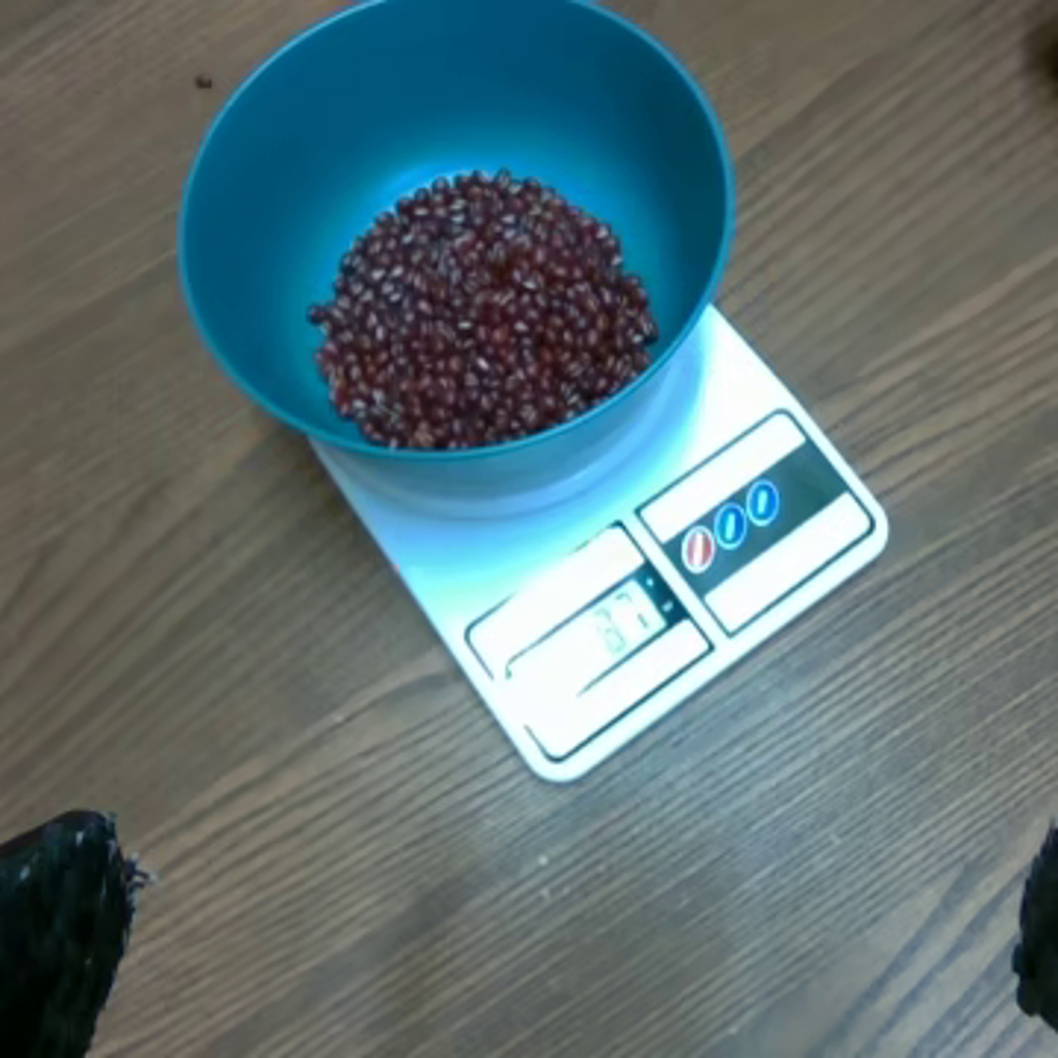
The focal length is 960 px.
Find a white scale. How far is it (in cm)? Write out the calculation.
Position in the image: (603, 583)
Edge pixels: (433, 621), (780, 384)
Span in pixels = √((780 − 433)² + (621 − 384)²) = 420 px
Physical span ≈ 15.1 cm
Depth = focal length × physical span / span in pixels = 960 × 15.1 / 420 = 34.5 cm
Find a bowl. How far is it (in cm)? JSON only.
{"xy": [427, 89], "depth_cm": 33.7}
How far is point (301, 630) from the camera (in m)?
0.35
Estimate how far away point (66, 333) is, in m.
0.40
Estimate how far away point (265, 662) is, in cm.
35.0
